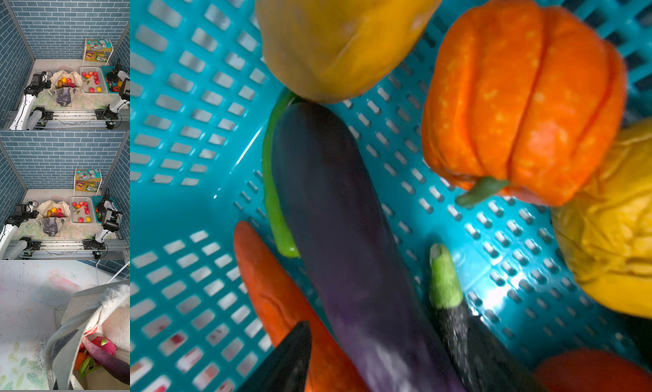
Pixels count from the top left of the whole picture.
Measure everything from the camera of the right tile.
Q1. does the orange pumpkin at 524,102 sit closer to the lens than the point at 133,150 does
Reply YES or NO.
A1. YES

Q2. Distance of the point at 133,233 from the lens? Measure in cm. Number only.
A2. 11.2

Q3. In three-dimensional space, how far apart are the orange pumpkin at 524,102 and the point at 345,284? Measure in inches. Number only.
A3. 3.4

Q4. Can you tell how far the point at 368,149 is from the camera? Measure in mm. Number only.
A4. 138

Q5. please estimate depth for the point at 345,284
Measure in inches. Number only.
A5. 3.6

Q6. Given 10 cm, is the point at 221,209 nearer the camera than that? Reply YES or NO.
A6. NO

